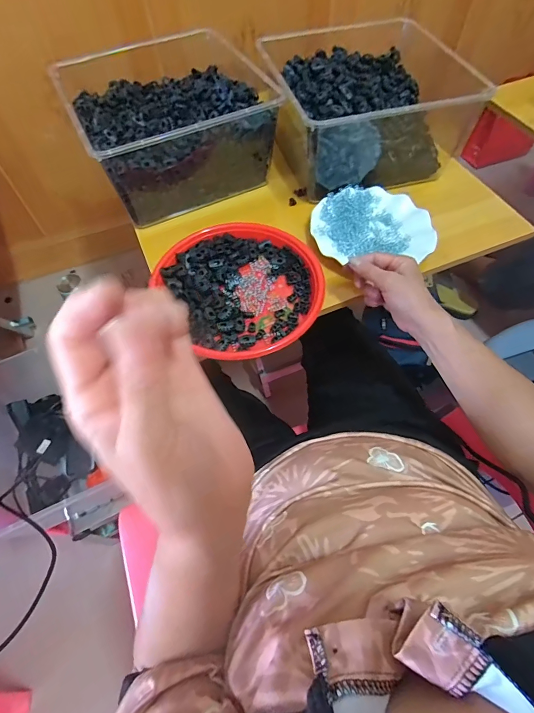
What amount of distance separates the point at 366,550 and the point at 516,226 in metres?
0.621

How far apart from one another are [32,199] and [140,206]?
0.687 m

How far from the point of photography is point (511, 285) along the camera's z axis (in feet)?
3.156

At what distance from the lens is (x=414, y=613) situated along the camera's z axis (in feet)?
0.711

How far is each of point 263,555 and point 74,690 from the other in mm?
771

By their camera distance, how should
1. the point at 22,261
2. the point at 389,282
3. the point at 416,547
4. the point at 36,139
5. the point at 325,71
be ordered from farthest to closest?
1. the point at 22,261
2. the point at 36,139
3. the point at 325,71
4. the point at 389,282
5. the point at 416,547

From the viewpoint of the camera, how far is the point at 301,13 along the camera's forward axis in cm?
90.8

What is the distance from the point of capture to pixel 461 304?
1098mm

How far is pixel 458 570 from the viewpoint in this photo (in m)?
0.253

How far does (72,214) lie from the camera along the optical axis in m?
1.140

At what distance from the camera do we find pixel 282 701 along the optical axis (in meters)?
0.211

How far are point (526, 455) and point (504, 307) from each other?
2.553 ft

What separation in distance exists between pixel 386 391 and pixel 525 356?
333 millimetres

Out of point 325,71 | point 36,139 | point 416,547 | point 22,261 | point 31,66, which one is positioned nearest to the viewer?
point 416,547

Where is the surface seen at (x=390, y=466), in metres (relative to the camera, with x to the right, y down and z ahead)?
(0.130, 0.115, 0.392)

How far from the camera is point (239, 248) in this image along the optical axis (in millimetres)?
571

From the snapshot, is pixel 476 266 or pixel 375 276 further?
pixel 476 266

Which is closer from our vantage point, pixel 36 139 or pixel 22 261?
pixel 36 139

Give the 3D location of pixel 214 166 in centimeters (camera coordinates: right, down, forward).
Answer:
(-8.3, -30.1, 59.1)

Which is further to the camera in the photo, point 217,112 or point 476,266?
point 476,266

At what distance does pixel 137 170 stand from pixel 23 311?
0.878m

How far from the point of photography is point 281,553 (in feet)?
1.037

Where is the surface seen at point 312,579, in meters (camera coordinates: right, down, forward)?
(0.034, 0.164, 0.274)
